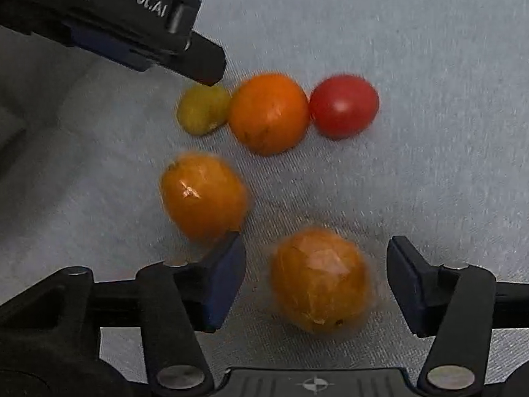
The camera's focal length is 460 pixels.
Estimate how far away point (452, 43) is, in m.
0.246
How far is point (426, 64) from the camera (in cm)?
24.1
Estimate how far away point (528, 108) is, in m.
0.215
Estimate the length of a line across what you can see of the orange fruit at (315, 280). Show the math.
Real size: about 3.1 cm
Edge pixels: (272, 291), (368, 267)
Size in pixels = sqrt((368 - 272)^2 + (291 - 267)^2) = 99 px
